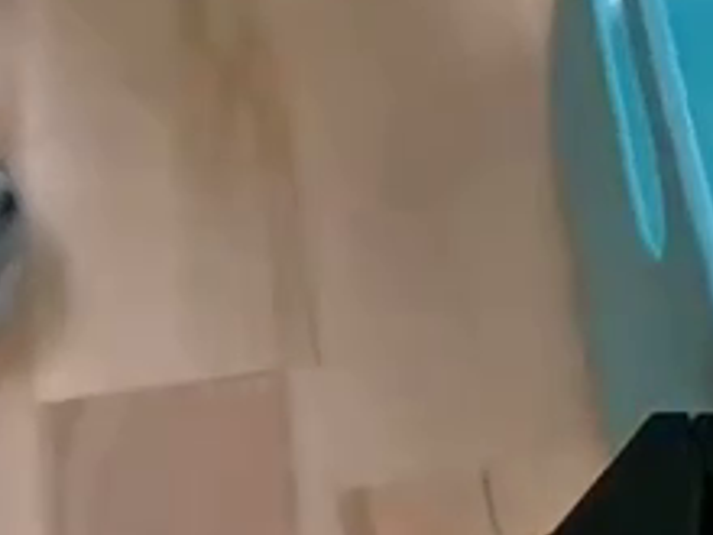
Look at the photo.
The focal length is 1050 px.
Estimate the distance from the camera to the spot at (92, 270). around 188 mm
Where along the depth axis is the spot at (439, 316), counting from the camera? around 187 mm
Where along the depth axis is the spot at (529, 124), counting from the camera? around 200 mm
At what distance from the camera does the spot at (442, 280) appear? around 189 mm
